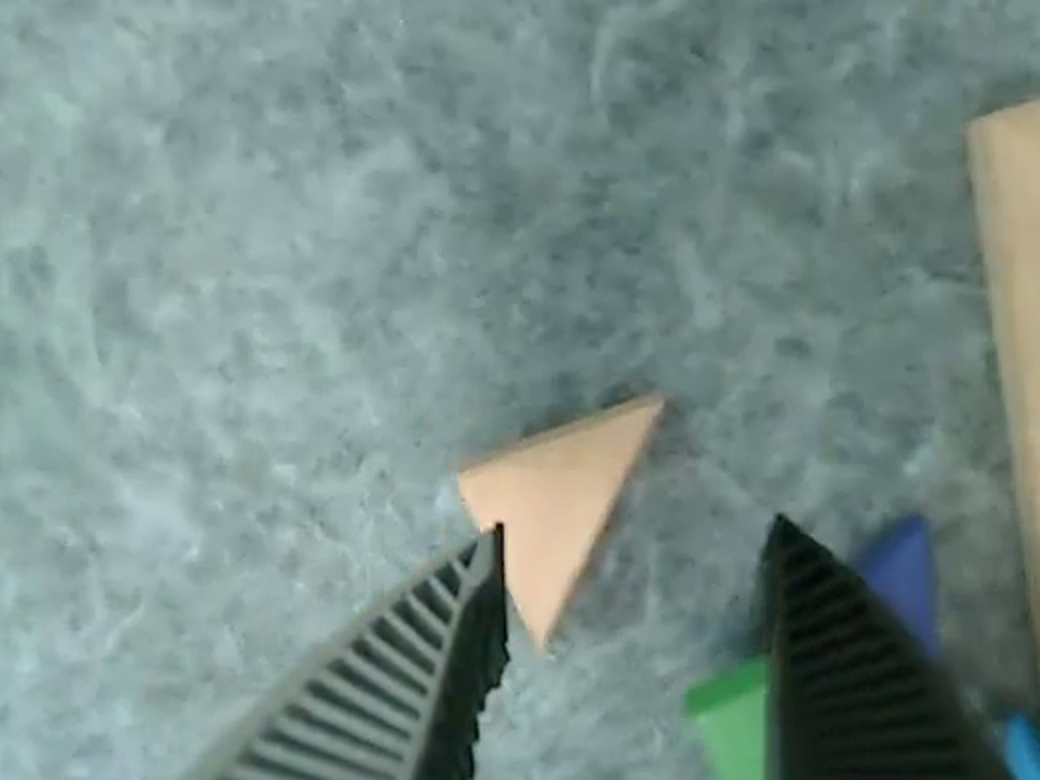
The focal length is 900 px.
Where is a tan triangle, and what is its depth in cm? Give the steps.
Pixel: (559, 499)
Opposite edges: (481, 462), (606, 525)
Apparent span = sqrt((606 - 481)^2 + (525 - 462)^2) = 140 px
True span ≈ 2.3 cm
Depth = focal length * true span / apparent span = 900 * 2.3 / 140 = 14.8 cm
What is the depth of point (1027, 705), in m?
0.16
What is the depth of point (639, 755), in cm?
16.4
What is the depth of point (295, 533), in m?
0.15
